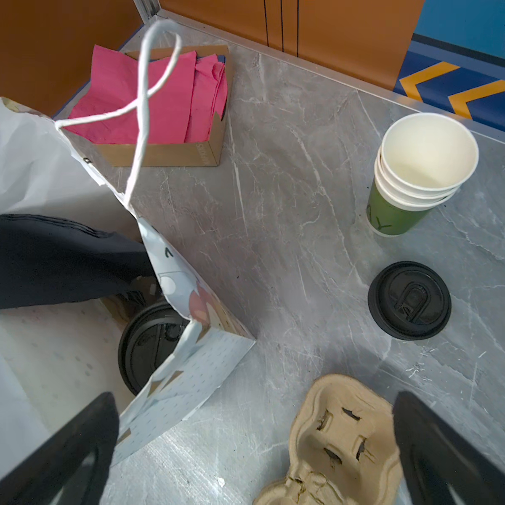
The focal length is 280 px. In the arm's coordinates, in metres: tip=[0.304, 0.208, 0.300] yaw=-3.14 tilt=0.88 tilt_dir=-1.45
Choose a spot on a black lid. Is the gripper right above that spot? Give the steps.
Black lid: at (408, 293)
Where the gripper would land: (287, 385)
Error right in the picture ≈ 0.149 m
Error up in the picture ≈ 0.097 m
Picture right, in the arm's axes = (cos(yaw), sin(yaw)) = (cos(-3.14), sin(-3.14)) = (-1.000, -0.002)
Picture up, in the arm's axes = (-sin(yaw), cos(yaw)) = (0.002, -1.000)
Move = error right × picture right + error up × picture up = 0.149 × (-1.000, -0.002) + 0.097 × (0.002, -1.000) = (-0.149, -0.097) m
Goal = tip + move = (0.304, 0.208) + (-0.149, -0.097) = (0.155, 0.111) m
Distance to move = √((-0.149)² + (-0.097)²) = 0.178 m
Lined up (within 0.02 m)? 0.178 ≥ 0.02, so no
